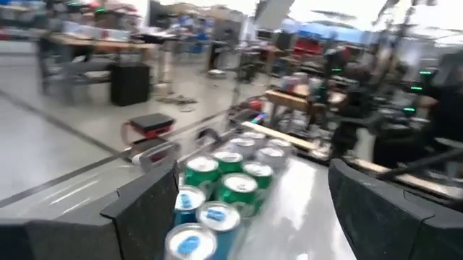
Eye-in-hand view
how far is the blue can located at x=218, y=216 in front of gripper along the direction its pointing
Use centimeters.
Answer:
Only counting the approach direction, the blue can located at x=218, y=216 is forward of the fingertip plane by 14.5 centimeters.
Robot: what's my move to the green can located at x=239, y=184 in my own frame, on all axes, in centimeters?
Answer:
Relative to the jaws and in their own frame, the green can located at x=239, y=184 is 0.1 centimeters to the left, 16.0 centimeters down and 24.0 centimeters forward.
How far should the hand move laterally to line up with the blue can located at x=218, y=216, in centimeters?
Answer:
With respect to the gripper tips, the lateral displacement of the blue can located at x=218, y=216 is 3.0 centimeters to the left.
